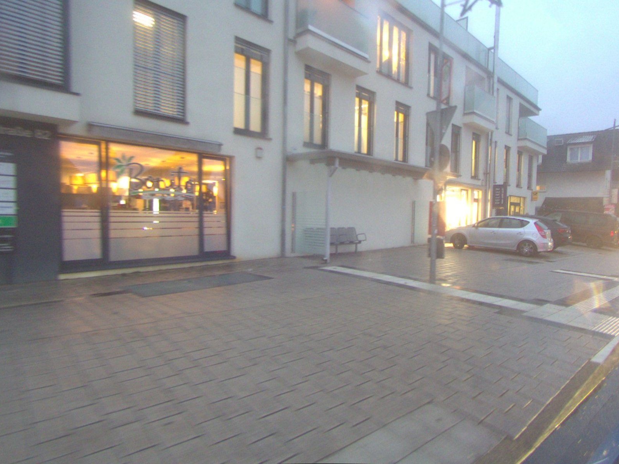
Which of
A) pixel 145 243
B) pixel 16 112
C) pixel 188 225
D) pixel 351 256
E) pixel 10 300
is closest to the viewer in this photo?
pixel 10 300

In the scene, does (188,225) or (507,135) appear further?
(507,135)

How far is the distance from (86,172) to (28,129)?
113 inches

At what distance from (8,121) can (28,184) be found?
1086 mm

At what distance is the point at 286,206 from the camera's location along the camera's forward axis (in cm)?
1163

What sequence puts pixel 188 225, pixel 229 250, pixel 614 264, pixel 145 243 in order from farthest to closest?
1. pixel 614 264
2. pixel 229 250
3. pixel 188 225
4. pixel 145 243

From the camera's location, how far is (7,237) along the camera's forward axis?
7.12 m

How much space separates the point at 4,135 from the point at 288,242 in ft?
22.8

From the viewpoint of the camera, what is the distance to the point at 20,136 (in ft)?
23.6

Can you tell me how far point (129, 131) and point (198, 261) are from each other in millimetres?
3282

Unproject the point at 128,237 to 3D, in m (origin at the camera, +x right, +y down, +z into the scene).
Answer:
(-4.01, 0.13, 8.71)

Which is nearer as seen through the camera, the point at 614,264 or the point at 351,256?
the point at 351,256

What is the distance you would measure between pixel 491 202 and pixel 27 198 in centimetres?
2088

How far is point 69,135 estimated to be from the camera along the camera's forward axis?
794 centimetres

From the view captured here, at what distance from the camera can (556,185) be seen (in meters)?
36.9

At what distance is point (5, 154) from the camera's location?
6966mm

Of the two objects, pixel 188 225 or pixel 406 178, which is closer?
pixel 188 225

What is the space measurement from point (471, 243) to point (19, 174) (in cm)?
1485

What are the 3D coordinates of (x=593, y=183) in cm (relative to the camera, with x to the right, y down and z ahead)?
(2671, -443, 3489)

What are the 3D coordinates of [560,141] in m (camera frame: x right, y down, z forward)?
(26.13, -9.09, 38.75)

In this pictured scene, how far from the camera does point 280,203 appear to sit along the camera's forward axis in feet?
37.4

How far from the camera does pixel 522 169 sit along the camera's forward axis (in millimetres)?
26541

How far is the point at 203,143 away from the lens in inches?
369
